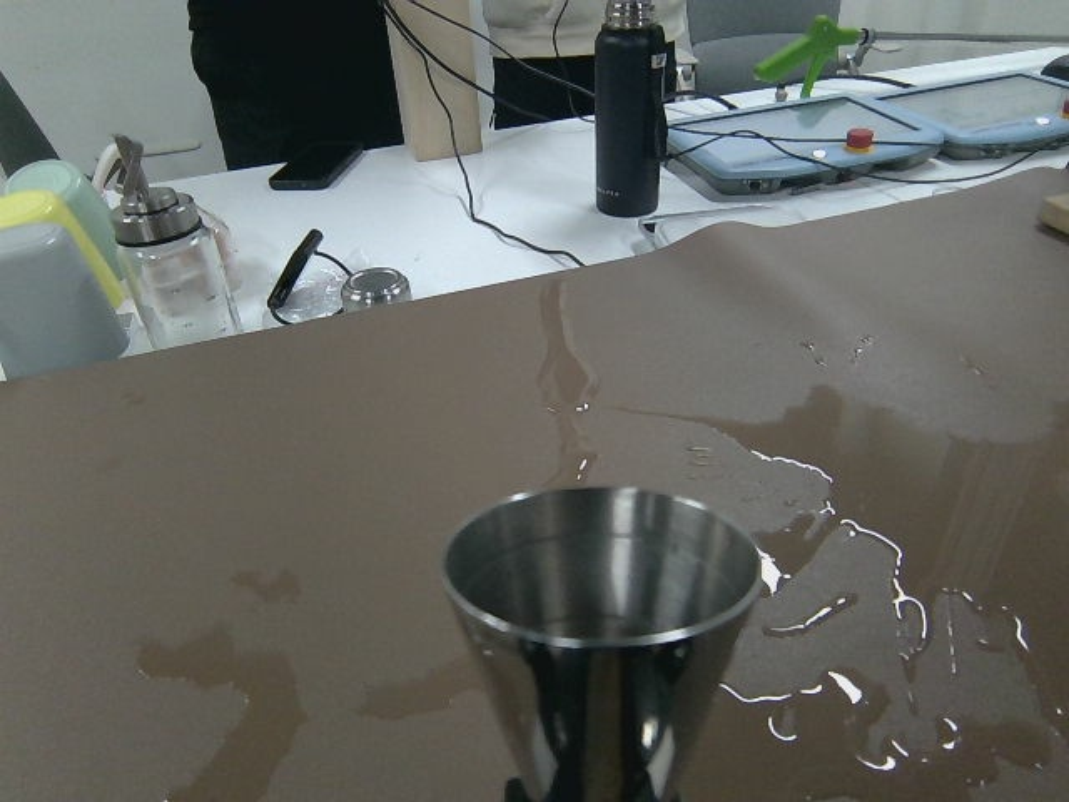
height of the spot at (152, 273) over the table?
It's 1.1 inches up.
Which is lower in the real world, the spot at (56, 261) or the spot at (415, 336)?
It's the spot at (415, 336).
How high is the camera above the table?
The camera is at 9.0 inches.
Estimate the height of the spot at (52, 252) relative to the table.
It's 2.0 inches up.
